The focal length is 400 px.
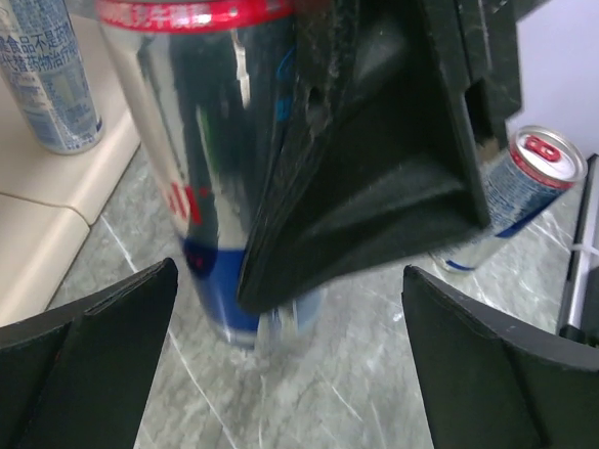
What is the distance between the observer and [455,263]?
34.7cm

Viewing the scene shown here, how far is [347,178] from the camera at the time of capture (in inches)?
4.04

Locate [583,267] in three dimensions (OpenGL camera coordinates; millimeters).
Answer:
(281, -43, -390)

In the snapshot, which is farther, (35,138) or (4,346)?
(35,138)

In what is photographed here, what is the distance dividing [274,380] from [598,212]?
0.410m

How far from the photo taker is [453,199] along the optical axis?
0.343 ft

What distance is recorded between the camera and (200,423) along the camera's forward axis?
0.839 feet

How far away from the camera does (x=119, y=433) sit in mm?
106

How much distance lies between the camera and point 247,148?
0.099 m

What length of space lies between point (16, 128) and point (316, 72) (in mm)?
346

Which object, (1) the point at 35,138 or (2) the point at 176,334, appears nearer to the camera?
(2) the point at 176,334

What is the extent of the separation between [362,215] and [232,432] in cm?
21.2

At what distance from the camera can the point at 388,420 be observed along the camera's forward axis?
278 mm

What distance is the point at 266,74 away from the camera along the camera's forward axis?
8.7 cm

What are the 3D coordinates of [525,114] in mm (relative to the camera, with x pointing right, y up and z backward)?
(293, 143, -512)

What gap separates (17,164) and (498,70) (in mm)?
341

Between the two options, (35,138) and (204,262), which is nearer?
(204,262)

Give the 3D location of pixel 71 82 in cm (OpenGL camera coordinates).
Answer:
(-16.1, 10.0, -28.1)

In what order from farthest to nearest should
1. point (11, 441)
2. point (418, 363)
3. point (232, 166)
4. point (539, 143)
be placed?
point (539, 143) > point (418, 363) > point (232, 166) > point (11, 441)

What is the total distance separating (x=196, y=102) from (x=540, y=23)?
1.618 feet

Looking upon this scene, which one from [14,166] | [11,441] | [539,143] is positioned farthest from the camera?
[14,166]

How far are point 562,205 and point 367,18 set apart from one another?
18.14 inches

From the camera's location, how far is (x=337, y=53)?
72 millimetres
